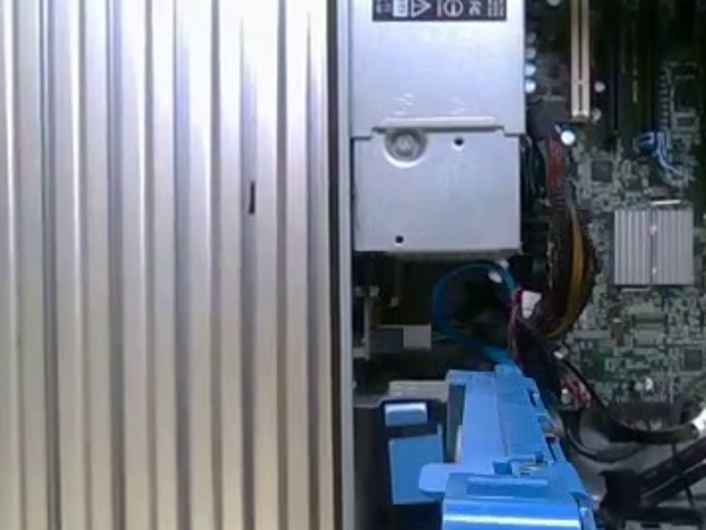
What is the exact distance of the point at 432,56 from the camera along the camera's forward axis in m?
0.295

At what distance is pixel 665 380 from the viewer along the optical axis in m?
0.420

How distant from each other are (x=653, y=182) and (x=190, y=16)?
0.930ft

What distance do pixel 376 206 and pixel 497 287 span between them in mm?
96

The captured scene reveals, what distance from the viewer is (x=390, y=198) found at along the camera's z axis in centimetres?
29.6

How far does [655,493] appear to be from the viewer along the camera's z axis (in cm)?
26.6

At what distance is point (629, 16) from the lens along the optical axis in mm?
426

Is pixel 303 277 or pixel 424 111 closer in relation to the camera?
pixel 424 111

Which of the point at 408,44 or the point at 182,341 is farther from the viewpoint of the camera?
the point at 182,341

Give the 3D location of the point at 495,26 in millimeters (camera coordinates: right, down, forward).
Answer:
(53, -88, 293)

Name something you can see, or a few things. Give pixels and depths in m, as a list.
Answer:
- blue carrier (509, 523): 0.107 m

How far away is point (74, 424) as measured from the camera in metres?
0.475

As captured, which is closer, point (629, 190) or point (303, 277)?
point (629, 190)

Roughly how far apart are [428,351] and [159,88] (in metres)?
0.238

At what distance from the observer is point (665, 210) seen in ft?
1.373

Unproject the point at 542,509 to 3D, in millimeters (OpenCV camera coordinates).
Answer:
(28, 36, 111)

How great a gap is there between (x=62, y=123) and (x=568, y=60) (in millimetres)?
294

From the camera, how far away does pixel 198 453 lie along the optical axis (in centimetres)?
46.6
